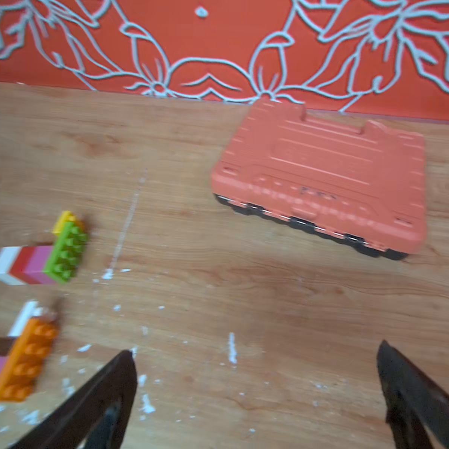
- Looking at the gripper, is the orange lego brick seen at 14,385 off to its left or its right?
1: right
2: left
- 2
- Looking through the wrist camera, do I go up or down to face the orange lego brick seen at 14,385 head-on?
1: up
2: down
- 2
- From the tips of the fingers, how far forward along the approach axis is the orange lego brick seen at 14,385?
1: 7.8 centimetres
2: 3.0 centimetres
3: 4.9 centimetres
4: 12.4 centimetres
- 1
